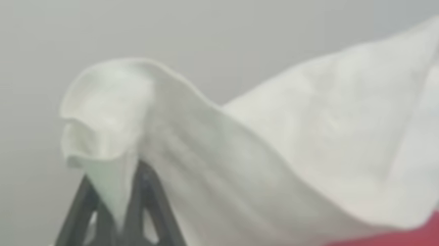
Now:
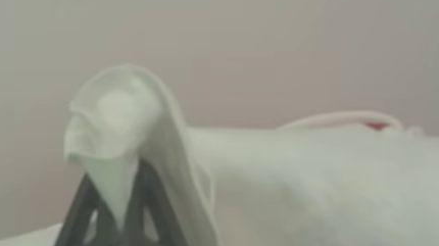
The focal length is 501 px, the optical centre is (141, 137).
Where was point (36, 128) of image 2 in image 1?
[38, 26]
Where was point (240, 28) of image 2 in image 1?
out of view
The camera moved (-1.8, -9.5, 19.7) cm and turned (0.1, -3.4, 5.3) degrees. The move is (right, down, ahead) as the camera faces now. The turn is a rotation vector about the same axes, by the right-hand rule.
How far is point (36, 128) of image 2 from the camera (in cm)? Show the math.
Match in image 1: (38, 26)
Lens distortion: small
Corrected for the turn = (38, 26) rotated by (-0.1, 3.4, -5.3) degrees = (59, 37)
Shift in y = 37 − 128 = -91 px
Pixels from centre = 37 − 137 = -100 px
Depth = (focal length × move down − pixels from centre × move ahead) / shift = (501 × (-9.5) − (-100) × 19.7) / (-91) = (-4759.5 − (-1970)) / (-91) = -2789.5 / (-91) = 30.7 cm
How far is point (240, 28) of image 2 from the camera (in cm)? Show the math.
Match in image 1: out of view, so can't triangulate
Depth ≈ 29.3 cm
